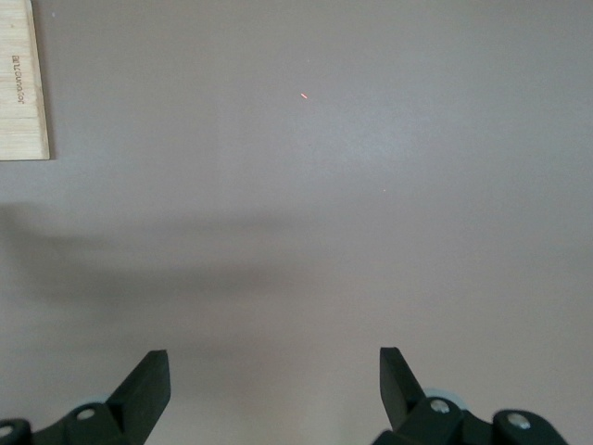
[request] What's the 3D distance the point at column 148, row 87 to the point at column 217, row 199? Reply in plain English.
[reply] Around 0.203 m, point to point.
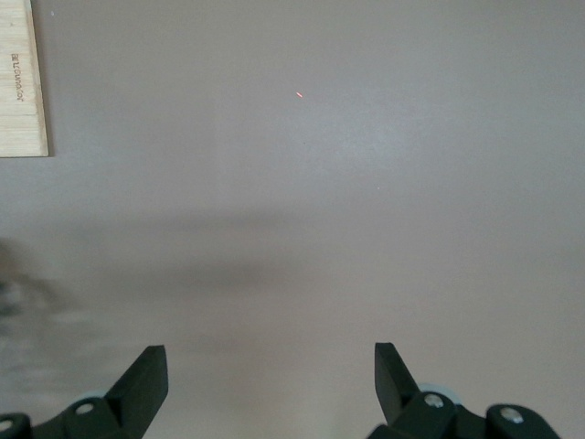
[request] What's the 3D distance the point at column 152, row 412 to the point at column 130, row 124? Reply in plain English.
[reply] Around 0.532 m, point to point.
